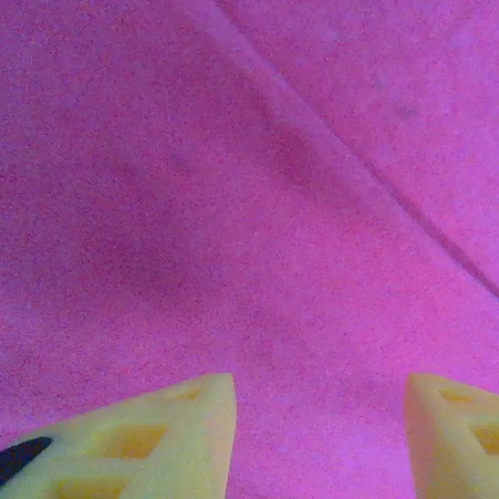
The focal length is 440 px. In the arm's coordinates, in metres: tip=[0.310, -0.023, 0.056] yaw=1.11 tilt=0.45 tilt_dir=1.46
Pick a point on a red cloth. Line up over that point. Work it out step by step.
Red cloth: at (319, 184)
Spot straight below the gripper: (259, 311)
Gap right in the picture ≈ 0.019 m
Gap up in the picture ≈ 0.038 m
Picture right, in the arm's axes = (cos(yaw), sin(yaw)) = (cos(1.11), sin(1.11)) = (0.445, 0.896)
Picture up, in the arm's axes = (-sin(yaw), cos(yaw)) = (-0.896, 0.445)
Move = gap right × picture right + gap up × picture up = 0.019 × (0.445, 0.896) + 0.038 × (-0.896, 0.445) = (-0.026, 0.034) m
Goal = tip + move = (0.310, -0.023) + (-0.026, 0.034) = (0.284, 0.011) m
Length of the move = √((-0.026)² + 0.034²) = 0.043 m
Lined up to begin with (within 0.02 m)? 0.043 ≥ 0.02, so no
